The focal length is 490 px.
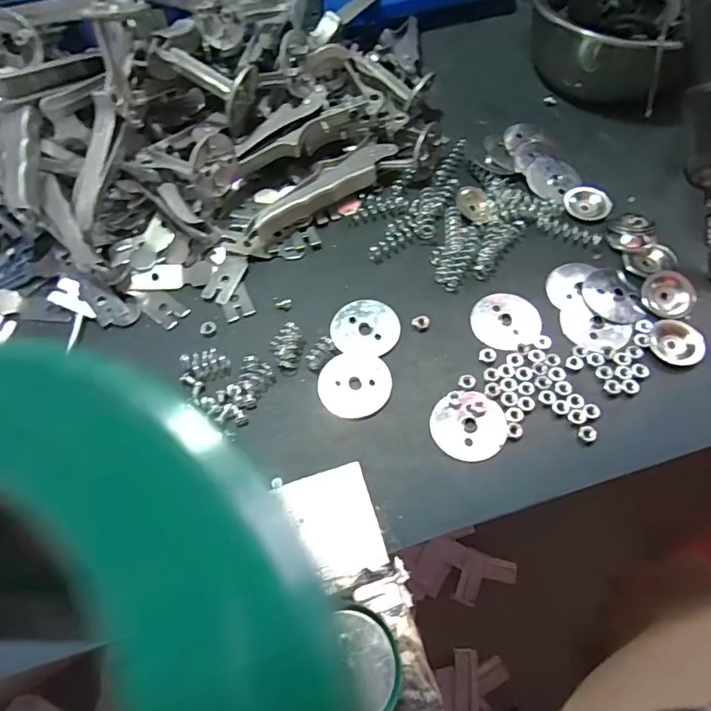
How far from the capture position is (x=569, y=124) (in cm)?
43.6

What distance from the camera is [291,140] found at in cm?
38.3

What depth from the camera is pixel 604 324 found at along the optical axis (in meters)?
0.339

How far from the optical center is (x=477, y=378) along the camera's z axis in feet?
1.069

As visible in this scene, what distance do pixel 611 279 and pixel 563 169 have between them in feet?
0.366

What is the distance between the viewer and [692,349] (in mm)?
327

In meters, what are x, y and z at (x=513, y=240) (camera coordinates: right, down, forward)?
(0.121, -0.088, 0.378)

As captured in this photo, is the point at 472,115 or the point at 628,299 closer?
the point at 628,299

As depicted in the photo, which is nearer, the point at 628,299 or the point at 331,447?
the point at 331,447

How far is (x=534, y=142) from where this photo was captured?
1.389 ft

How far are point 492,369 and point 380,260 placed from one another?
12.1cm

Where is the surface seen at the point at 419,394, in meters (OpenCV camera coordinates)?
(0.042, 0.026, 0.325)

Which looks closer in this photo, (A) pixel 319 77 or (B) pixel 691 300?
(B) pixel 691 300

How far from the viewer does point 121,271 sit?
371 millimetres

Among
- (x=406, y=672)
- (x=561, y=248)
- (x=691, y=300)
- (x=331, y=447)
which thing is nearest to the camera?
(x=406, y=672)

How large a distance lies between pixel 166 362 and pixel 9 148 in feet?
0.640

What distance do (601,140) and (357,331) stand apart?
0.925ft

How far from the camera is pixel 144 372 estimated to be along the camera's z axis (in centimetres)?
33.8

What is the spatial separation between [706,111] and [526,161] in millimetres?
129

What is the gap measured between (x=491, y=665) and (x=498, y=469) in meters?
0.591

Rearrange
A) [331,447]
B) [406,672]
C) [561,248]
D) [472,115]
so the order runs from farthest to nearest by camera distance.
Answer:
[472,115] > [561,248] > [331,447] > [406,672]

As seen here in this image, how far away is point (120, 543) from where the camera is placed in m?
0.279

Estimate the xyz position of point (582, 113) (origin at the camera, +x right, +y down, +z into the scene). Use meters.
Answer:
(0.202, -0.216, 0.438)
